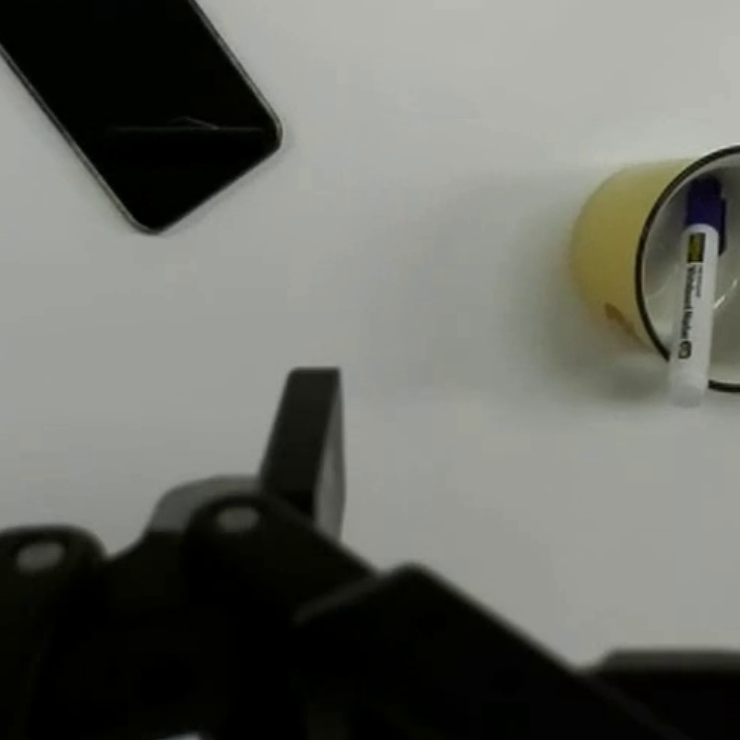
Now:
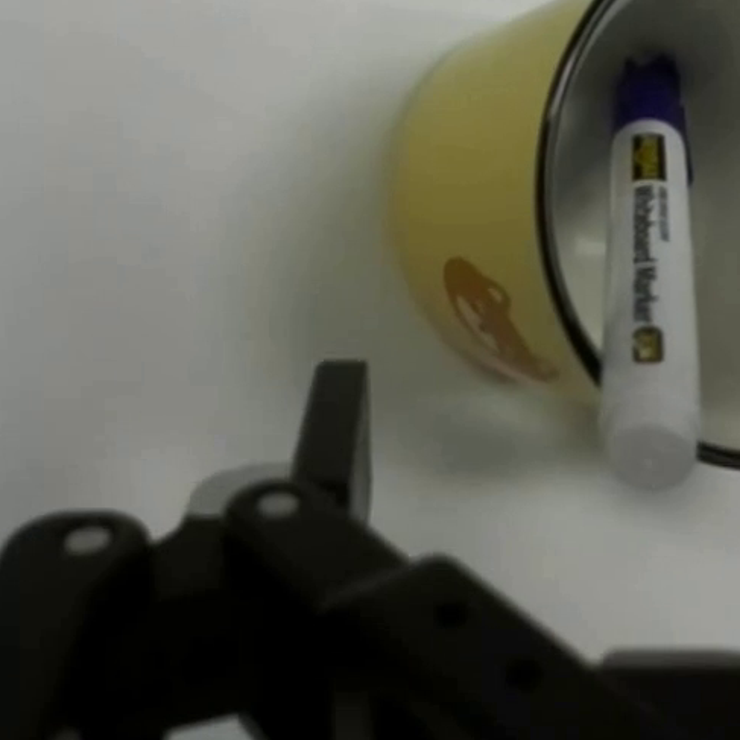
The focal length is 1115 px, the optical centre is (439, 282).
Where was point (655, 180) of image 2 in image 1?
[697, 262]
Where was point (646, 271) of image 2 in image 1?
[688, 313]
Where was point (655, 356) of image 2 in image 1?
[687, 355]
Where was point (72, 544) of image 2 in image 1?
on the gripper
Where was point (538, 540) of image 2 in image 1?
[667, 429]
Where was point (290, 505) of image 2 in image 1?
on the gripper
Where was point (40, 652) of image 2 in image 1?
on the gripper
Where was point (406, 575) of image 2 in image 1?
on the gripper
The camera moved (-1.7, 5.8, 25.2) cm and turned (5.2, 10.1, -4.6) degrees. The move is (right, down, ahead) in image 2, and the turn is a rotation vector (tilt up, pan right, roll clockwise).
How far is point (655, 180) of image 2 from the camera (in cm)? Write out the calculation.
Same point in image 1: (697, 262)
Lens distortion: small
With the camera's turn undone = (697, 262) rotated by (-5.2, -10.1, 4.6) degrees = (493, 375)
Parallax in y = 375 - 180 = 195 px
Pixels from centre = 375 - 282 = 93 px
Depth = (focal length * move down - pixels from centre * move ahead) / parallax = (1115 * 5.8 - 93 * 25.2) / 195 = (6467 - 2343.6) / 195 = 4123.4 / 195 = 21.1 cm
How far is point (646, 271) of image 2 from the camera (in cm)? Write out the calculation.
Same point in image 1: (688, 313)
Lens distortion: small
With the camera's turn undone = (688, 313) rotated by (-5.2, -10.1, 4.6) degrees = (481, 425)
Parallax in x = 481 - 646 = -165 px
Pixels from centre = 481 - 439 = 42 px
Depth = (focal length * move right - pixels from centre * move ahead) / parallax = (1115 * (-1.7) - 42 * 25.2) / (-165) = (-1895.5 - 1058.4) / (-165) = -2953.9 / (-165) = 17.9 cm
